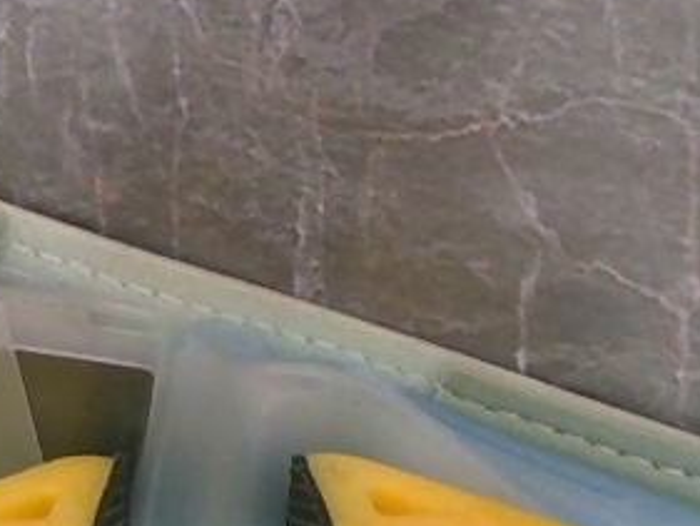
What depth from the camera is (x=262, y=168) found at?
0.295ft

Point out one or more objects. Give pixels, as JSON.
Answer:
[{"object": "clear sleeve", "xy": [227, 437]}]

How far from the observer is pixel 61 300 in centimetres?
8.9

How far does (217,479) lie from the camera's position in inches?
3.62

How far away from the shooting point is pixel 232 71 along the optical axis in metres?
0.087

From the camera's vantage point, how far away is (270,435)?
0.300 feet

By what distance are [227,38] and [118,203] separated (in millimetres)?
19

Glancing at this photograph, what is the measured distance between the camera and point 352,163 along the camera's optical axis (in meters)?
0.090

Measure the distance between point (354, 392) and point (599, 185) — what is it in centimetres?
2.9

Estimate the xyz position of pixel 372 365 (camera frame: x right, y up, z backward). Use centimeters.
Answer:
(0.2, -0.9, -9.4)

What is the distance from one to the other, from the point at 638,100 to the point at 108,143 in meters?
0.048

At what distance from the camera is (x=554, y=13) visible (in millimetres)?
86

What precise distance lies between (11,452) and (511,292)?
49 mm

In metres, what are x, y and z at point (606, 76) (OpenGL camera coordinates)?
(0.022, 0.017, -0.088)

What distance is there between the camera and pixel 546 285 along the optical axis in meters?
0.094
